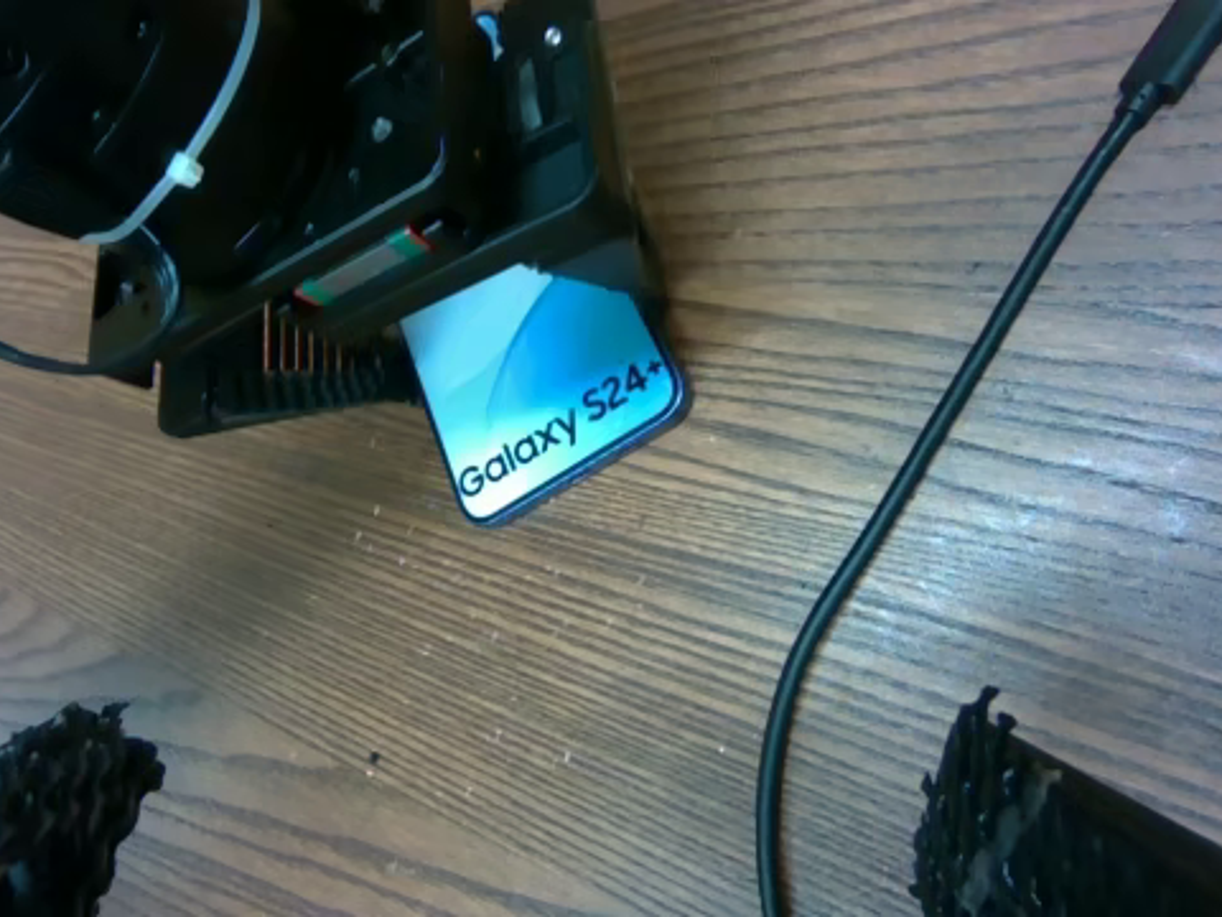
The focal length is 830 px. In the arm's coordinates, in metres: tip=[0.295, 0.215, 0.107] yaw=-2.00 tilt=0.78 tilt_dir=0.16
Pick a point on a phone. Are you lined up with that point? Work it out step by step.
Phone: at (551, 378)
Where the gripper would land if it went straight down: (776, 691)
Error right in the image ≈ -0.058 m
Error up in the image ≈ 0.083 m
Image right, in the arm's axes = (cos(yaw), sin(yaw)) = (cos(-2.00), sin(-2.00)) = (-0.416, -0.909)
Image up, in the arm's axes = (-sin(yaw), cos(yaw)) = (0.909, -0.416)
Move = error right * image right + error up * image up = -0.058 * (-0.416, -0.909) + 0.083 * (0.909, -0.416) = (0.100, 0.018) m
Target = tip + move = (0.295, 0.215) + (0.100, 0.018) = (0.395, 0.233) m
Length of the move = sqrt(0.100^2 + 0.018^2) = 0.102 m
Lined up (within 0.02 m)? 0.102 >= 0.02, so no
